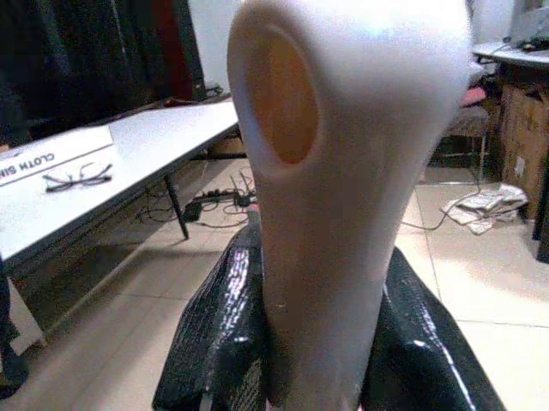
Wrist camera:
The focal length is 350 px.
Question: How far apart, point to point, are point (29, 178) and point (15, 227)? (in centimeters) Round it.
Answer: 33 centimeters

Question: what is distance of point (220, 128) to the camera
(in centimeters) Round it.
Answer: 99 centimeters

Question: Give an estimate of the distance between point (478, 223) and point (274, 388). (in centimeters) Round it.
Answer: 164 centimeters

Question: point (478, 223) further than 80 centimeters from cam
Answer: yes

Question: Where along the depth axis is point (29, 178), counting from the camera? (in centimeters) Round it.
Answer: 80 centimeters

